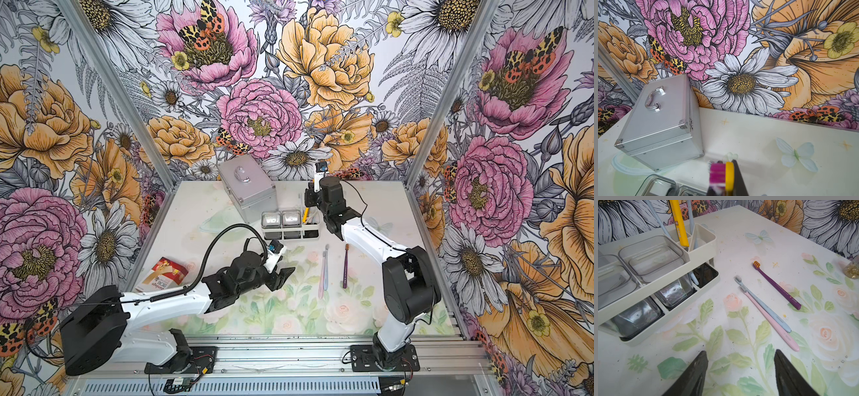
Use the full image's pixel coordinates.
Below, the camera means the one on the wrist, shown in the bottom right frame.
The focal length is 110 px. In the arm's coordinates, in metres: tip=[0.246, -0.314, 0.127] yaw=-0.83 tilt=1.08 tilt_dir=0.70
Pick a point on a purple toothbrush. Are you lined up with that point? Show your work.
Purple toothbrush: at (778, 286)
Going straight down, the gripper lands at: (735, 367)
Offset right in the image: about 0.112 m
Offset up in the image: about 0.179 m
Image right, in the arm's axes = (cos(yaw), sin(yaw)) = (cos(-0.83), sin(-0.83)) = (0.675, -0.738)
Image up, in the arm's axes = (-sin(yaw), cos(yaw)) = (0.738, 0.675)
Move = offset right * image right + offset up * image up = 0.112 * (0.675, -0.738) + 0.179 * (0.738, 0.675) = (0.208, 0.038) m
New position = tip + move = (0.246, -0.314) + (0.208, 0.038) = (0.454, -0.276) m
Distance to move = sqrt(0.208^2 + 0.038^2) = 0.211 m
Lined up (within 0.02 m)? 0.211 >= 0.02, so no
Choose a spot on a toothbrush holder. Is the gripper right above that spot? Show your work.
Toothbrush holder: at (700, 250)
Going straight down, the gripper lands at: (735, 367)
Offset right in the image: about -0.071 m
Offset up in the image: about 0.156 m
Image right, in the arm's axes = (cos(yaw), sin(yaw)) = (cos(-0.83), sin(-0.83)) = (0.675, -0.738)
Image up, in the arm's axes = (-sin(yaw), cos(yaw)) = (0.738, 0.675)
Move = offset right * image right + offset up * image up = -0.071 * (0.675, -0.738) + 0.156 * (0.738, 0.675) = (0.067, 0.158) m
New position = tip + move = (0.246, -0.314) + (0.067, 0.158) = (0.313, -0.156) m
Distance to move = sqrt(0.067^2 + 0.158^2) = 0.172 m
Lined up (within 0.02 m)? 0.172 >= 0.02, so no
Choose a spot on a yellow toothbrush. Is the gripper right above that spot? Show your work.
Yellow toothbrush: at (678, 225)
Going straight down, the gripper lands at: (735, 367)
Offset right in the image: about -0.099 m
Offset up in the image: about 0.167 m
Image right, in the arm's axes = (cos(yaw), sin(yaw)) = (cos(-0.83), sin(-0.83)) = (0.675, -0.738)
Image up, in the arm's axes = (-sin(yaw), cos(yaw)) = (0.738, 0.675)
Move = offset right * image right + offset up * image up = -0.099 * (0.675, -0.738) + 0.167 * (0.738, 0.675) = (0.056, 0.186) m
New position = tip + move = (0.246, -0.314) + (0.056, 0.186) = (0.302, -0.128) m
Distance to move = sqrt(0.056^2 + 0.186^2) = 0.194 m
Lined up (within 0.02 m)? 0.194 >= 0.02, so no
